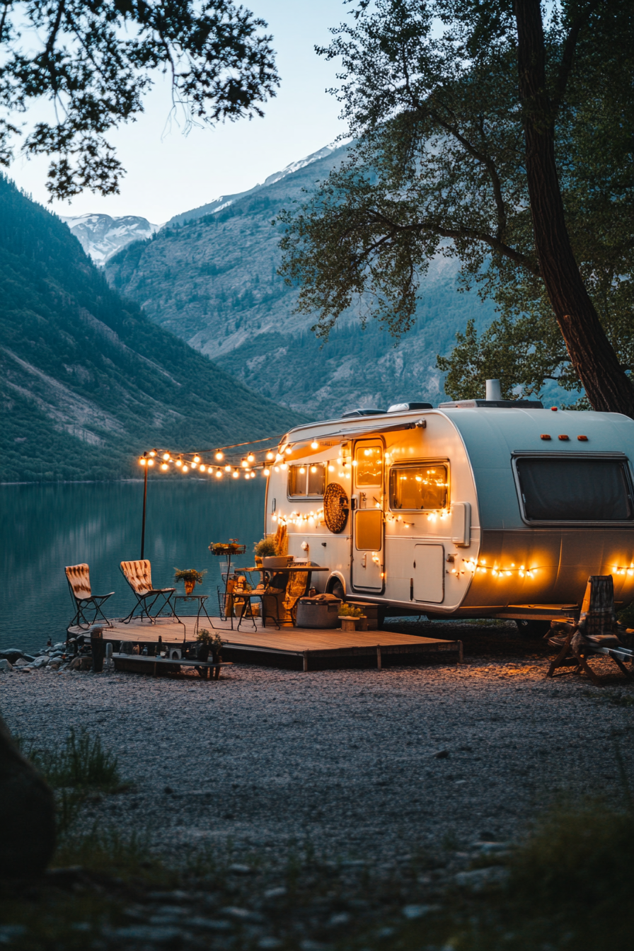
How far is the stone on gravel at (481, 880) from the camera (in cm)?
334.6
